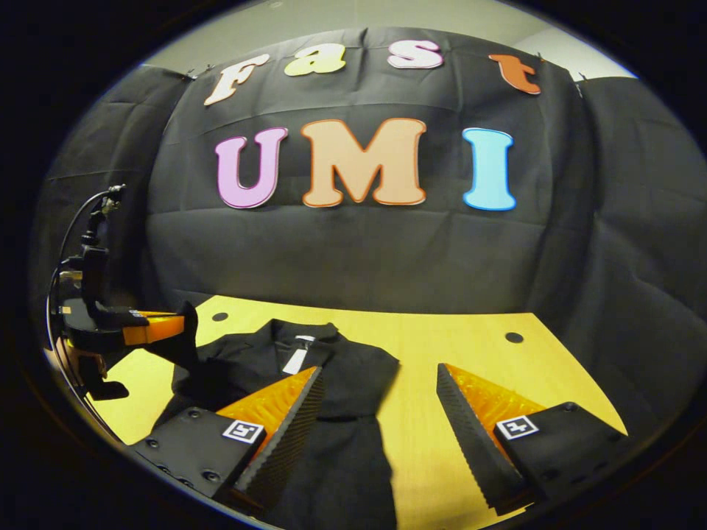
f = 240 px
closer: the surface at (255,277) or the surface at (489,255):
The surface at (489,255)
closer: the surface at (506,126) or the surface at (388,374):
The surface at (388,374)
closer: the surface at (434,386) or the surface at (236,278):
The surface at (434,386)
